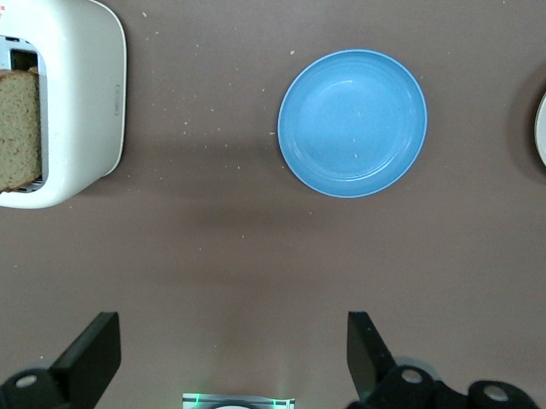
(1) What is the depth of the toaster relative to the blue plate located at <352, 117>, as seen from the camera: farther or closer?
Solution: Closer.
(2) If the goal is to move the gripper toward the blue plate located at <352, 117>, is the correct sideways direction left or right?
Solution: Right.
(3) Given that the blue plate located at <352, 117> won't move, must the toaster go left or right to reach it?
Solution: Right.
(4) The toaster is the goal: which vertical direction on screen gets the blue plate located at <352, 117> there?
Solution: Up.
